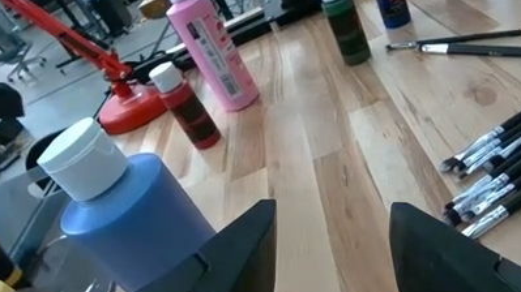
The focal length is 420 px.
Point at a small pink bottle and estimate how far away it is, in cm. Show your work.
Pixel: (192, 14)
Edge pixels: (190, 52), (226, 31)
Apparent size = √((226 − 190)² + (52 − 31)²) = 42 px
Physical size ≈ 4.7 cm
Depth = focal length × physical size ÷ apparent size = 420 × 4.7 ÷ 42 = 47.0 cm
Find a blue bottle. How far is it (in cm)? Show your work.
Pixel: (132, 217)
Edge pixels: (70, 236), (162, 166)
Apparent size = √((162 − 70)² + (236 − 166)²) = 116 px
Physical size ≈ 4.5 cm
Depth = focal length × physical size ÷ apparent size = 420 × 4.5 ÷ 116 = 16.3 cm
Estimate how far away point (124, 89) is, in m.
0.653
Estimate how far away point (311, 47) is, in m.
0.585
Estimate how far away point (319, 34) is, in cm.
60.9
